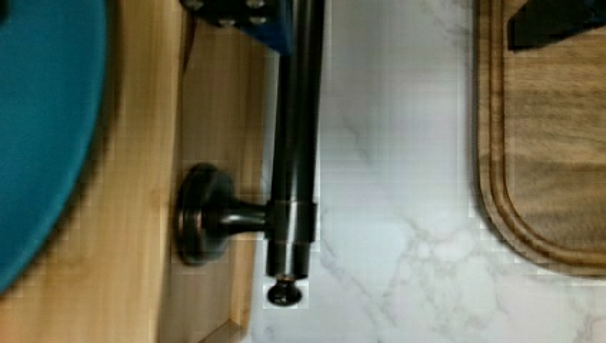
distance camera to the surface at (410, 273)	28.1 centimetres
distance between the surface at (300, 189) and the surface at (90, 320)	10.2 centimetres
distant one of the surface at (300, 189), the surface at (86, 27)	the surface at (300, 189)
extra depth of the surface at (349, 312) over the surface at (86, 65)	12.3 centimetres
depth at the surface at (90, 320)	17.6 centimetres
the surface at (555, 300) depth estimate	26.4 centimetres
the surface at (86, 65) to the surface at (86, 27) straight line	1.4 centimetres
